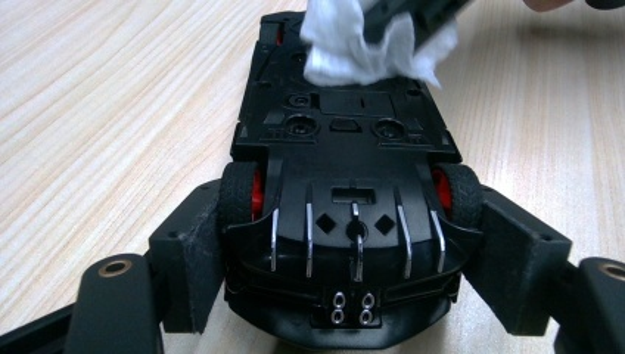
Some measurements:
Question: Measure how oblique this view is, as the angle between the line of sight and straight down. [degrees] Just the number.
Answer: 33

